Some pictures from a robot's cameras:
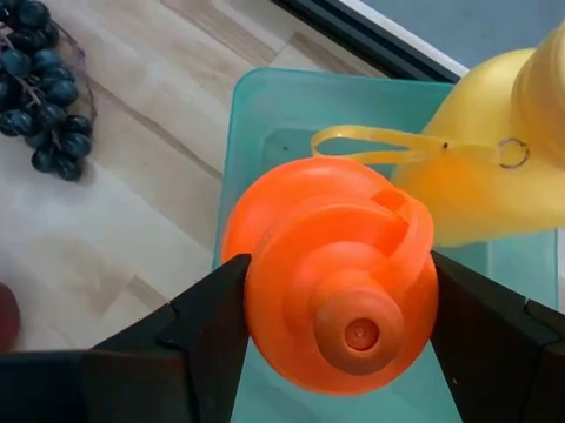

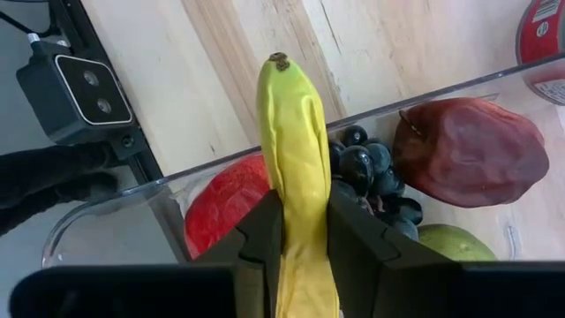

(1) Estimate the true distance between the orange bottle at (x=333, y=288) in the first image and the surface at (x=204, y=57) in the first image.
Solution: Straight line: 26.9 cm.
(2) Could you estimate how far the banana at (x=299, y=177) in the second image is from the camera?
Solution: Estimated at 9.1 cm.
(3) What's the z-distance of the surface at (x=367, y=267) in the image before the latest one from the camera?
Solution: Close to 8.5 cm.
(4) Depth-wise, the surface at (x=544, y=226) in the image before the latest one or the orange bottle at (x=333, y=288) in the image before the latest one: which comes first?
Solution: The nearer one is the orange bottle at (x=333, y=288) in the image before the latest one.
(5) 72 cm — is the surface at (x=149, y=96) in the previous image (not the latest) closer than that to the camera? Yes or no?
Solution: Yes.
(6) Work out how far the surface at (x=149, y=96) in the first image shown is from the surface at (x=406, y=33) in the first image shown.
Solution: Approximately 20.3 cm.
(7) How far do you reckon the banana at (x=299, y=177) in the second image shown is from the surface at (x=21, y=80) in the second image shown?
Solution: Around 15.8 cm.
